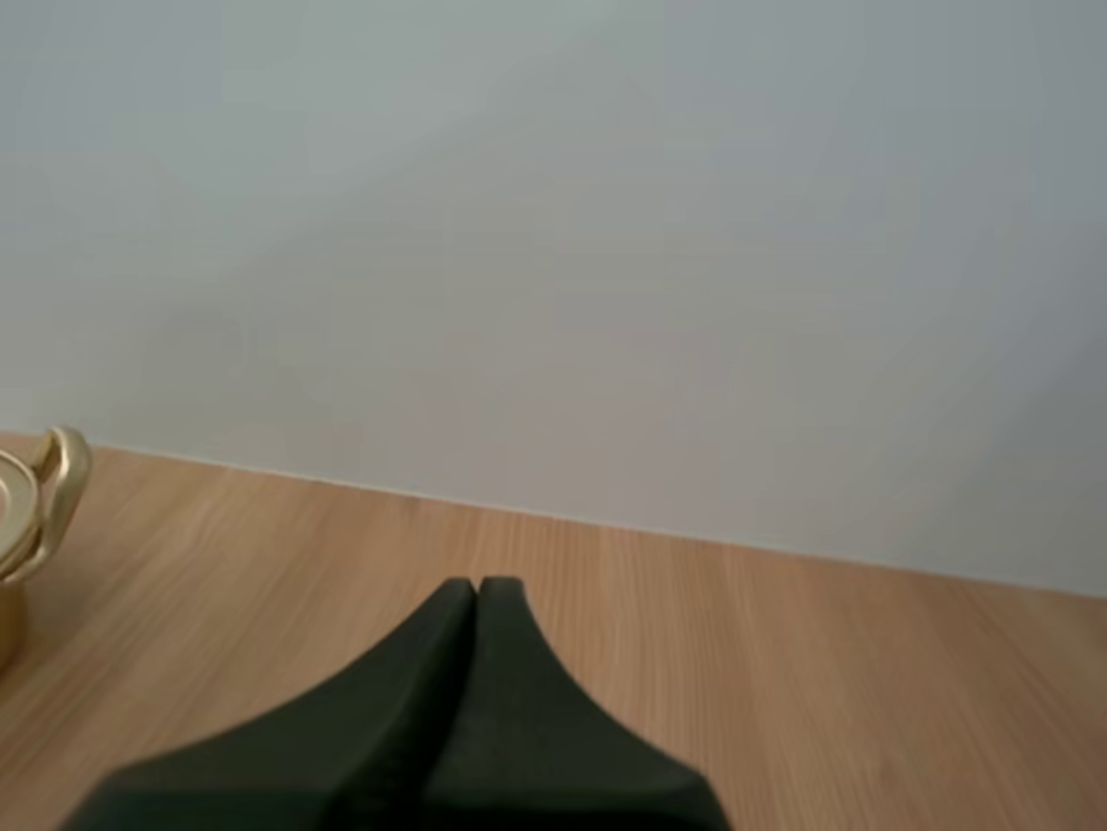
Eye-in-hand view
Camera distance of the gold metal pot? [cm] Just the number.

30.6

